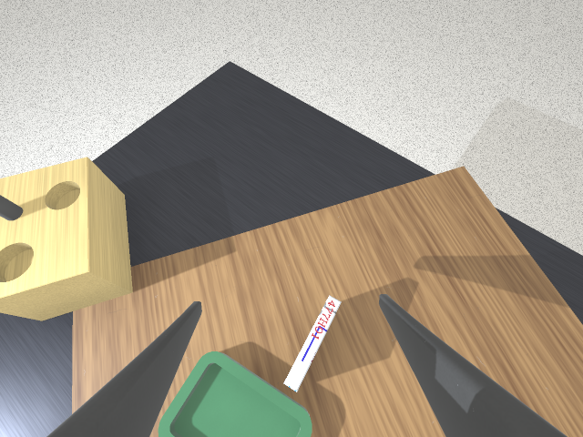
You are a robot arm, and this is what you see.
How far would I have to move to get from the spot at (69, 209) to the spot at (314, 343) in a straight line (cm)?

Around 19.8 centimetres.

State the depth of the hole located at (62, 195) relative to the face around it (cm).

Around 1.2 centimetres.

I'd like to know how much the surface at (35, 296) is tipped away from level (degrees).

Around 90 deg.

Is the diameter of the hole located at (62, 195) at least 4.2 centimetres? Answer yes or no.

No.

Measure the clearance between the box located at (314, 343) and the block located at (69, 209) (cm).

Around 14.3 centimetres.

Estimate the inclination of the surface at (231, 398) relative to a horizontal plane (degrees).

Around 0 deg.

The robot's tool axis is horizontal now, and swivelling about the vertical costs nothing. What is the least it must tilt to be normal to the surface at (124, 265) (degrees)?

Around 0 deg.

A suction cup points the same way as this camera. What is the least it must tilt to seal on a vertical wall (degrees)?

Around 63 deg.

